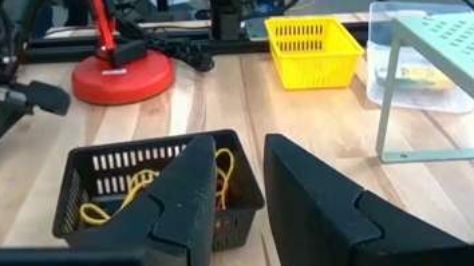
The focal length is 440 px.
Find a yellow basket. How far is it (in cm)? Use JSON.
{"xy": [322, 63], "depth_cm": 57.7}
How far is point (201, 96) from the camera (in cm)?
59.7
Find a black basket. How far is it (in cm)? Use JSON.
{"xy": [102, 163], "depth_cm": 40.4}
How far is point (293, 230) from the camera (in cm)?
8.4
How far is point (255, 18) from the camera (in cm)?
79.0
